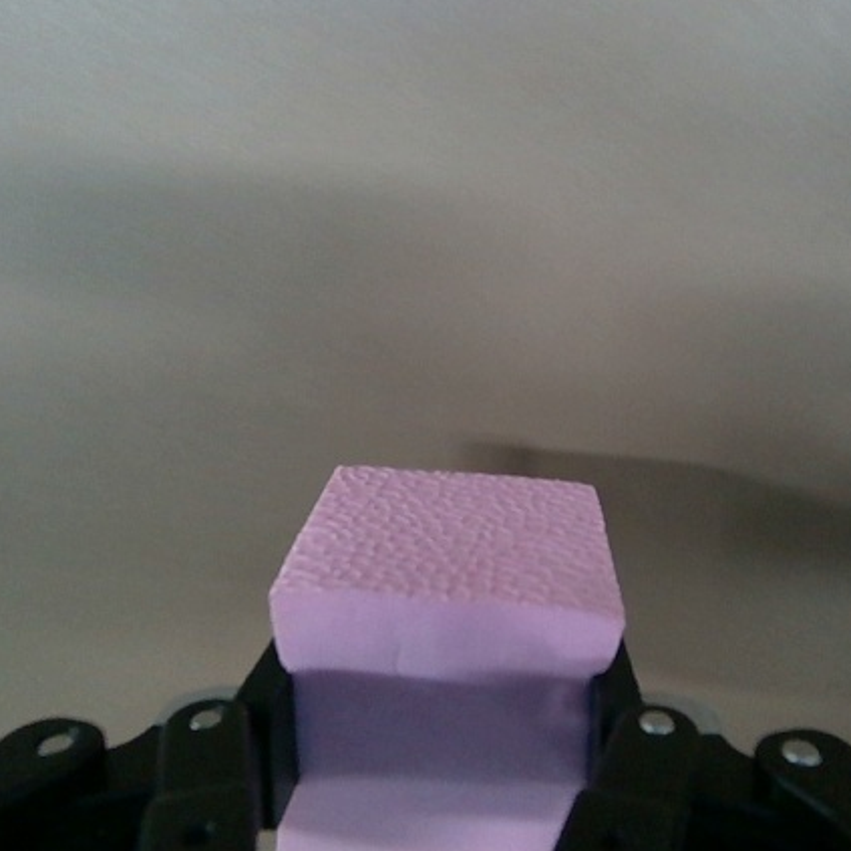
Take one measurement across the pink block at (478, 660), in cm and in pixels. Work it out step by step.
Physical size ≈ 5.5 cm
Edge pixels: (282, 660), (608, 660)
Apparent size = 608 − 282 = 326 px
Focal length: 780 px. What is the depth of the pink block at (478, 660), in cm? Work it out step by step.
Depth = focal length × physical size / apparent size = 780 × 5.5 / 326 = 13.2 cm
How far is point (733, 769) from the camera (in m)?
0.112
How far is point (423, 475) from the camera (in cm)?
17.1
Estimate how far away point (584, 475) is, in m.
0.225
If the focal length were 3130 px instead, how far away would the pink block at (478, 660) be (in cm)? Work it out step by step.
Depth = focal length × physical size / apparent size = 3130 × 5.5 / 326 = 52.8 cm
